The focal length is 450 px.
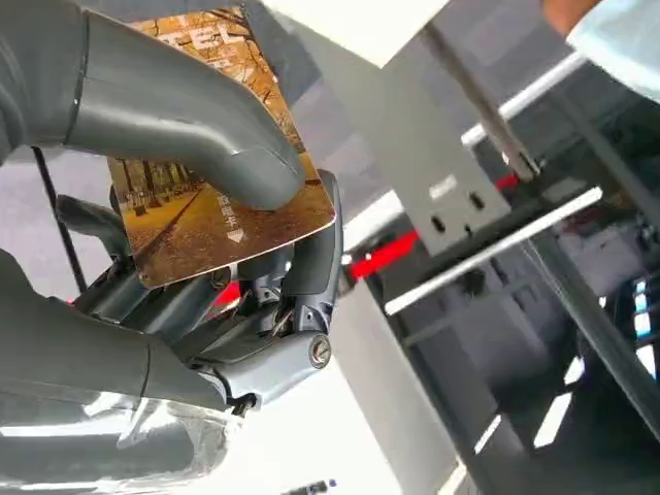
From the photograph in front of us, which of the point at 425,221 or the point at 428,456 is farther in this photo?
the point at 428,456

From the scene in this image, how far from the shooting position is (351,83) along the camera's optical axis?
123.3cm

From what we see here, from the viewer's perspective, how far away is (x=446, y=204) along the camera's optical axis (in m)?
1.096

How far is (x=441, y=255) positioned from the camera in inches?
42.24

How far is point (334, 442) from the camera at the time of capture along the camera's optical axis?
309.8cm

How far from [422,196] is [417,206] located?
2.8 centimetres

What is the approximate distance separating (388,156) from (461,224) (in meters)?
0.260

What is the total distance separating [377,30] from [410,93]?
0.579m

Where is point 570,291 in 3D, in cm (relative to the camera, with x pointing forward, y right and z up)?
(318.1, 163.0, -30.0)

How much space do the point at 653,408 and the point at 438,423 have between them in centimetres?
138.6

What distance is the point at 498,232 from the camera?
1.024 metres

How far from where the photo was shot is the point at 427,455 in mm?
3280

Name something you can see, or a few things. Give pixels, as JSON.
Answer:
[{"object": "brown-orange card", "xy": [203, 222]}]

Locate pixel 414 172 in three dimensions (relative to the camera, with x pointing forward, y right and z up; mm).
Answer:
(1139, 207, 187)

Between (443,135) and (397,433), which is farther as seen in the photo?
(397,433)

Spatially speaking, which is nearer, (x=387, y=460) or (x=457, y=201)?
(x=457, y=201)

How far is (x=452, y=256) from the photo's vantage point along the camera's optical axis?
1.058m

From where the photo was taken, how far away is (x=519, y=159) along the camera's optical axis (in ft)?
4.501
